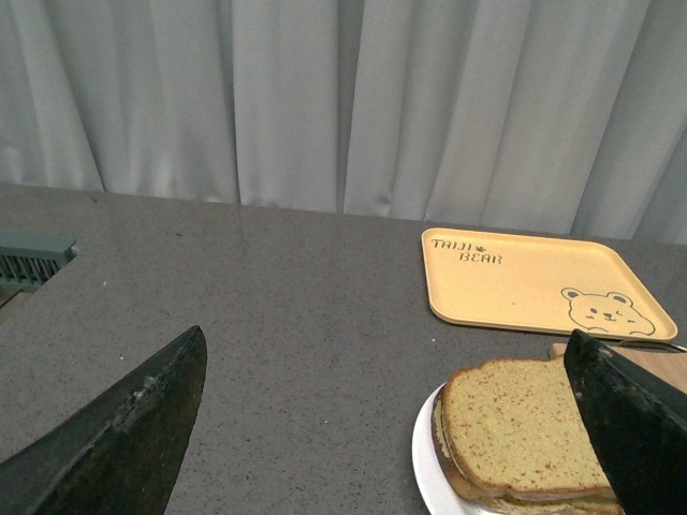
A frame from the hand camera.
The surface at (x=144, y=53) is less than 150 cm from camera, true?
yes
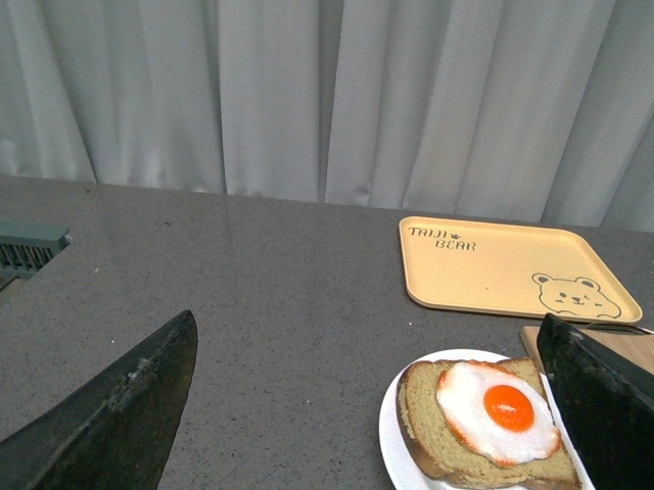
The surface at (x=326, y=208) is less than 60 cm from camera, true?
no
